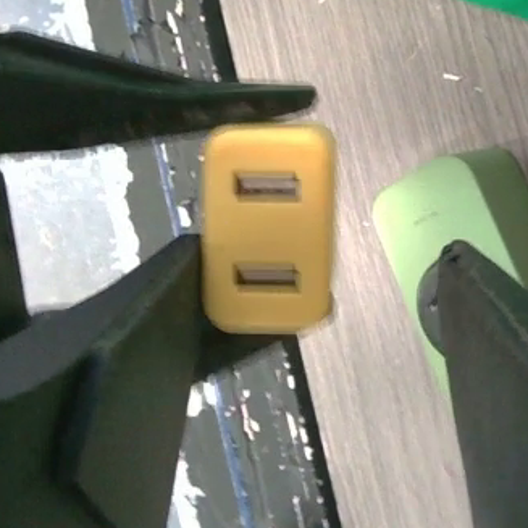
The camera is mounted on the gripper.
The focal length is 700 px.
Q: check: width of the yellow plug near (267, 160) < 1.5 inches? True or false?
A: true
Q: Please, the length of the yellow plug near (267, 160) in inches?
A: 1.7 inches
